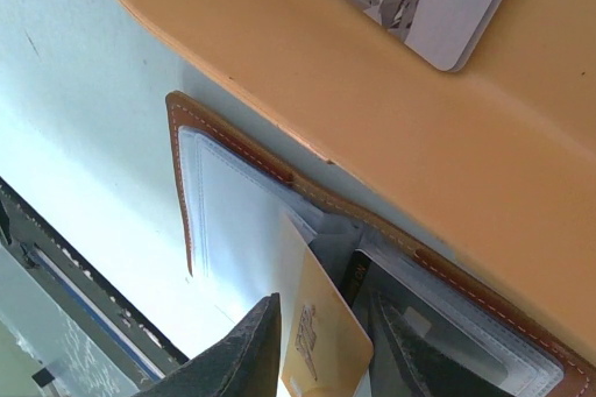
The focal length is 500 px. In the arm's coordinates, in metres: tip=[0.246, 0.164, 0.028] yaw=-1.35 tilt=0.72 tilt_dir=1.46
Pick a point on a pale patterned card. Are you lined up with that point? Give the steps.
Pale patterned card: pixel (425, 5)
Where the gripper would land if lowered straight down: (324, 305)
Offset right in the picture ≈ 0.018 m
Offset up in the picture ≈ 0.084 m
Picture right, in the arm's axes = (cos(yaw), sin(yaw)) = (cos(-1.35), sin(-1.35)) = (0.219, -0.976)
Picture up, in the arm's axes = (-sin(yaw), cos(yaw)) = (0.976, 0.219)
Move = offset right × picture right + offset up × picture up = 0.018 × (0.219, -0.976) + 0.084 × (0.976, 0.219) = (0.086, 0.001) m
New position = tip + move = (0.246, 0.164) + (0.086, 0.001) = (0.332, 0.165) m
Distance to move = √(0.086² + 0.001²) = 0.086 m
Lined up (within 0.02 m)? 0.086 ≥ 0.02, so no
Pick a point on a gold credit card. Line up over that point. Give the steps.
Gold credit card: pixel (326, 360)
Where the gripper would land if lowered straight down: (324, 305)
Offset right in the picture ≈ 0.002 m
Offset up in the picture ≈ -0.022 m
Picture right, in the arm's axes = (cos(yaw), sin(yaw)) = (cos(-1.35), sin(-1.35)) = (0.219, -0.976)
Picture up, in the arm's axes = (-sin(yaw), cos(yaw)) = (0.976, 0.219)
Move = offset right × picture right + offset up × picture up = 0.002 × (0.219, -0.976) + (-0.022) × (0.976, 0.219) = (-0.021, -0.007) m
New position = tip + move = (0.246, 0.164) + (-0.021, -0.007) = (0.225, 0.157) m
Distance to move = √((-0.021)² + (-0.007)²) = 0.022 m
Lined up to begin with (within 0.02 m)? 0.022 ≥ 0.02, so no
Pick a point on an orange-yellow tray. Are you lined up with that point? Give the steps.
Orange-yellow tray: pixel (588, 168)
Where the gripper would land if lowered straight down: (324, 305)
Offset right in the picture ≈ 0.054 m
Offset up in the picture ≈ 0.061 m
Picture right, in the arm's axes = (cos(yaw), sin(yaw)) = (cos(-1.35), sin(-1.35)) = (0.219, -0.976)
Picture up, in the arm's axes = (-sin(yaw), cos(yaw)) = (0.976, 0.219)
Move = offset right × picture right + offset up × picture up = 0.054 × (0.219, -0.976) + 0.061 × (0.976, 0.219) = (0.071, -0.039) m
New position = tip + move = (0.246, 0.164) + (0.071, -0.039) = (0.317, 0.125) m
Distance to move = √(0.071² + (-0.039)²) = 0.081 m
Lined up (within 0.02 m)? 0.081 ≥ 0.02, so no
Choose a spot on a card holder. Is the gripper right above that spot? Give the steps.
Card holder: pixel (178, 168)
Where the gripper would land if lowered straight down: (324, 305)
Offset right in the picture ≈ -0.079 m
Offset up in the picture ≈ 0.015 m
Picture right, in the arm's axes = (cos(yaw), sin(yaw)) = (cos(-1.35), sin(-1.35)) = (0.219, -0.976)
Picture up, in the arm's axes = (-sin(yaw), cos(yaw)) = (0.976, 0.219)
Move = offset right × picture right + offset up × picture up = -0.079 × (0.219, -0.976) + 0.015 × (0.976, 0.219) = (-0.003, 0.080) m
New position = tip + move = (0.246, 0.164) + (-0.003, 0.080) = (0.243, 0.244) m
Distance to move = √((-0.003)² + 0.080²) = 0.080 m
Lined up (within 0.02 m)? 0.080 ≥ 0.02, so no
